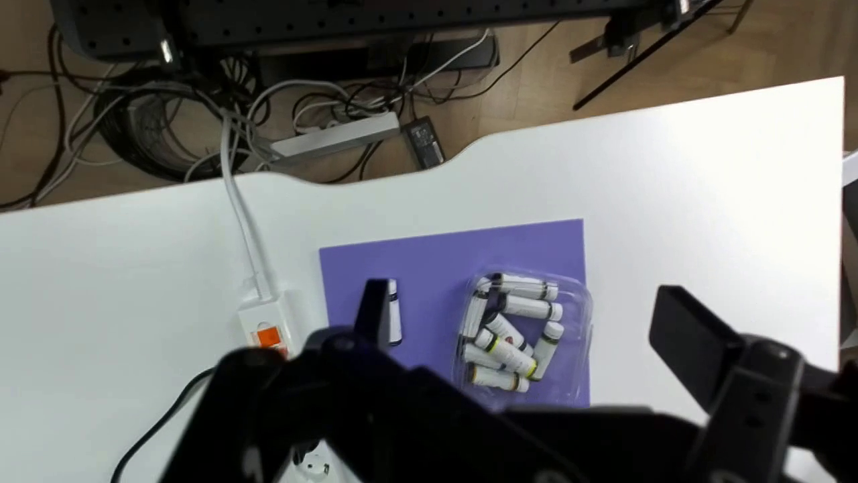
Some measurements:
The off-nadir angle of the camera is 13°.
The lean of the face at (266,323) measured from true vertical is 87°.
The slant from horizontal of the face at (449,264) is 0°.
